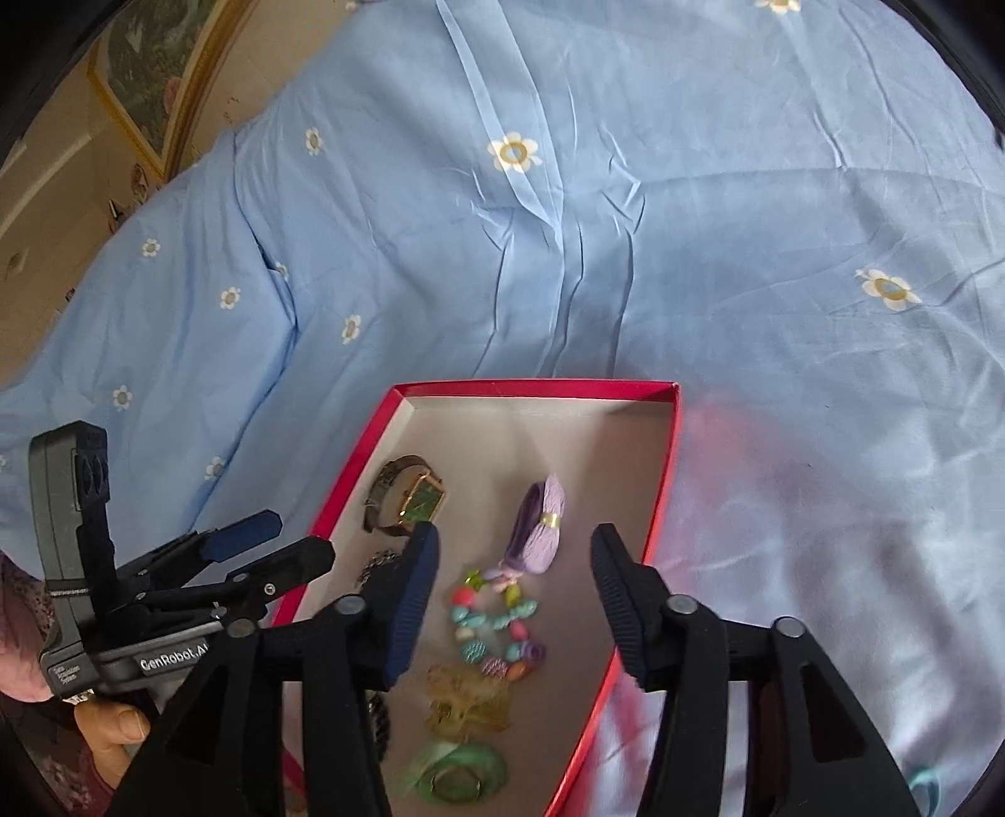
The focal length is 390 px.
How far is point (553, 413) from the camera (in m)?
0.231
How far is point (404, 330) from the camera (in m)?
0.421
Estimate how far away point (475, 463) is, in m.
0.241
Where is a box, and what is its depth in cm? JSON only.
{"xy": [490, 438], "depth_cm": 24.6}
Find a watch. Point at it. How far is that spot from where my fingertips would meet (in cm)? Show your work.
Where the fingertips would meet: at (513, 537), depth ~ 12.9 cm
Watch: at (424, 494), depth ~ 23.1 cm
Forward = object depth - fingertip depth = 23.1 - 12.9 = 10.2 cm
Right of the fingertips ~ -5.4 cm
Down from the fingertips ~ 0.3 cm
Total distance = sqrt(forward**2 + right**2 + down**2) = sqrt(10.2**2 + (-5.4)**2 + 0.3**2) = 11.5 cm
